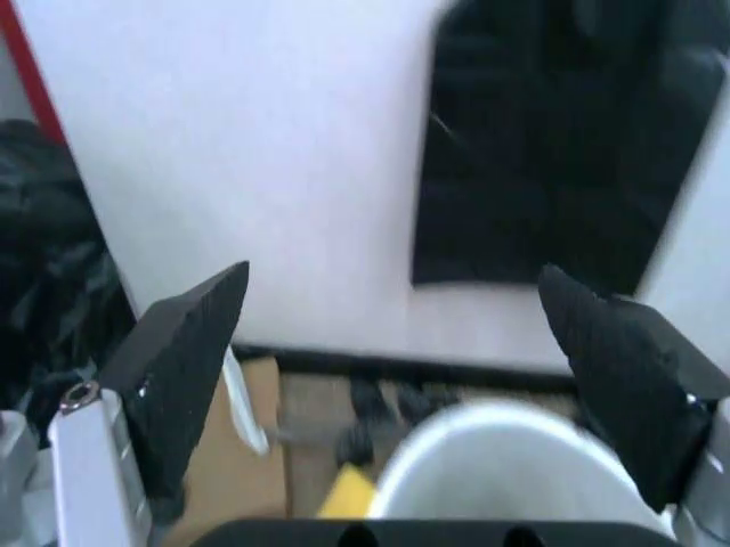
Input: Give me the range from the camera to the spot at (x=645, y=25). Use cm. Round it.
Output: Around 35 cm.
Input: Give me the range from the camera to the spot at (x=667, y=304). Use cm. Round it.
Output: Around 55 cm.
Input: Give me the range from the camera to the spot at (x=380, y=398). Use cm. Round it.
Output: Around 65 cm.
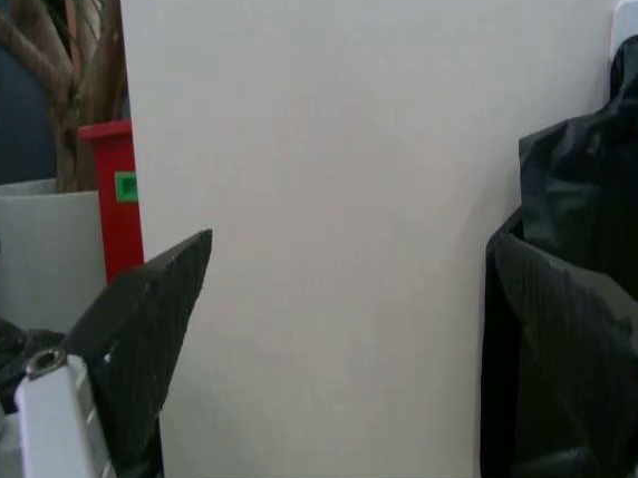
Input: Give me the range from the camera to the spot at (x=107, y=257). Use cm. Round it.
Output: Around 66 cm.
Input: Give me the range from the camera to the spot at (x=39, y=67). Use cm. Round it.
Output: Around 80 cm.
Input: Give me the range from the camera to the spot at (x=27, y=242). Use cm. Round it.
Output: Around 70 cm.
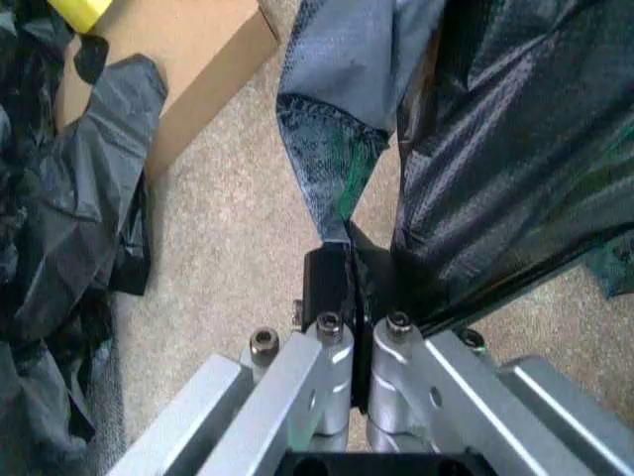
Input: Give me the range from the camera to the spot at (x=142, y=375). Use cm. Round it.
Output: Around 40 cm.
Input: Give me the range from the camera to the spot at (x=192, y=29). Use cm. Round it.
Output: Around 37 cm.
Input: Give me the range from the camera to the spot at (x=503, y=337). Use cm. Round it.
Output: Around 29 cm.
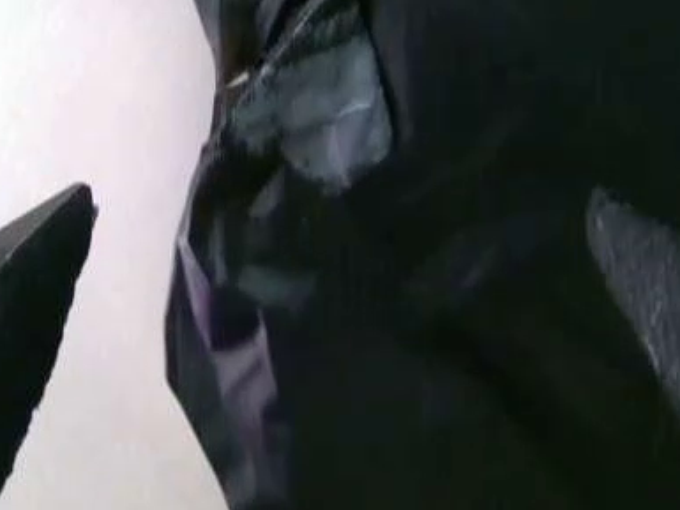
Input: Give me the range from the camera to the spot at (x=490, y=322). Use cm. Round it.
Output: Around 22 cm.
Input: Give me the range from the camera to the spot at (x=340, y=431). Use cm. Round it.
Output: Around 26 cm.
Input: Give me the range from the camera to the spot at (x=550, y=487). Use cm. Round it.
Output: Around 24 cm.
